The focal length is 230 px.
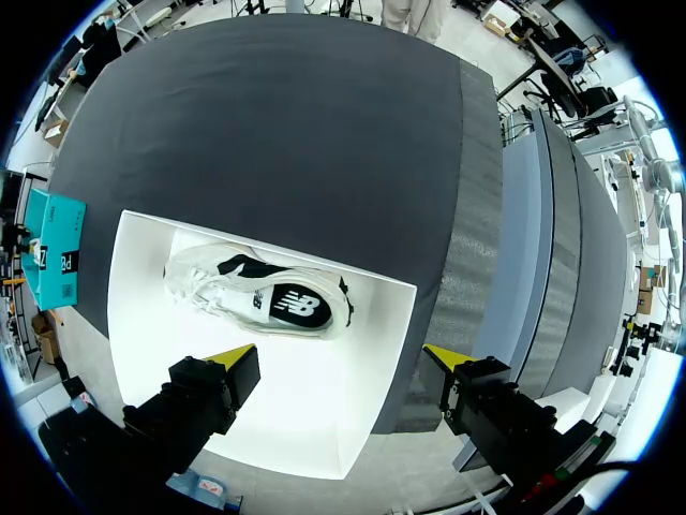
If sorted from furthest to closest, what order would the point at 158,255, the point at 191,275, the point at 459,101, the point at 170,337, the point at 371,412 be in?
the point at 459,101
the point at 170,337
the point at 158,255
the point at 191,275
the point at 371,412

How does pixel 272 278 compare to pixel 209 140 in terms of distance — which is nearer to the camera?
pixel 272 278

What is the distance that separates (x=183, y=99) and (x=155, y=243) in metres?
0.344

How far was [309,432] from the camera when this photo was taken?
327mm

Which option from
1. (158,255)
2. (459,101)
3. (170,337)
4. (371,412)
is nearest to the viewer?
(371,412)

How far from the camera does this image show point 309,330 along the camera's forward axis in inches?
10.64

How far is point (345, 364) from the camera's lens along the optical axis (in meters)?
0.353

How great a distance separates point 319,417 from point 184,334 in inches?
11.48

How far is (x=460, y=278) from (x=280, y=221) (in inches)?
13.01

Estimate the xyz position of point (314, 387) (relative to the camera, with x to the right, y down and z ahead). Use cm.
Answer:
(-4.6, 21.6, 34.8)

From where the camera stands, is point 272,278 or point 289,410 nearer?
point 272,278

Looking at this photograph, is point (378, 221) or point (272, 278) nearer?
point (272, 278)

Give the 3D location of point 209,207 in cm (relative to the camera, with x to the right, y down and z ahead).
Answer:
(-22.4, -9.4, 33.1)

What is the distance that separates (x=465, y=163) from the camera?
0.375m

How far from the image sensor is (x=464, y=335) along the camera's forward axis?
38.4 cm

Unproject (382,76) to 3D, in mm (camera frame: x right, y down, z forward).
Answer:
(87, -397, 356)

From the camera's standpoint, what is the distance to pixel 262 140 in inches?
13.27

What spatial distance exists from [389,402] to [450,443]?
30.0 cm

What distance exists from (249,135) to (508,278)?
30.50 inches

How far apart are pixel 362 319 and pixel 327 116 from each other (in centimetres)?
36.0

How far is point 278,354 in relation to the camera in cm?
34.2

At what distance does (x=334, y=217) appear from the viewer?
1.154ft

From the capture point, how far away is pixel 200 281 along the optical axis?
0.252 m
